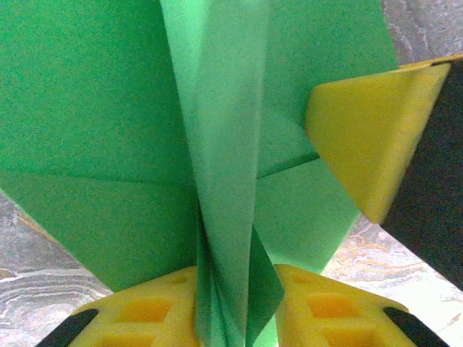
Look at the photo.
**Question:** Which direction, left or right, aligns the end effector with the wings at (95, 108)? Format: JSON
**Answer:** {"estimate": "left"}

